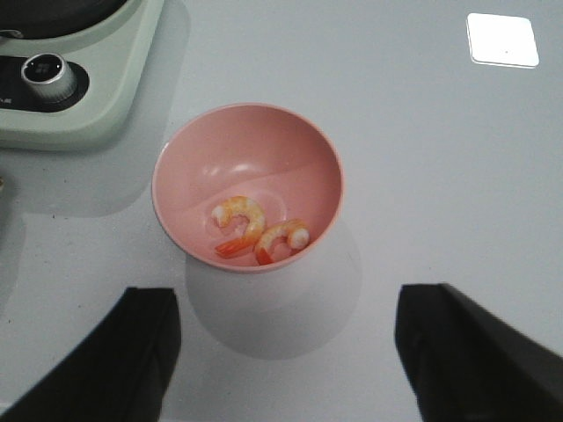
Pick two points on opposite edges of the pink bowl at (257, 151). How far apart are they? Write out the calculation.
Actual span ~ 13.2 cm
Opposite edges: (152, 188), (342, 188)
Apparent span = 342 - 152 = 190 px
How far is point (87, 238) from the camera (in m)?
0.344
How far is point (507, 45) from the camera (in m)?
0.449
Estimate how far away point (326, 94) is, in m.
0.415
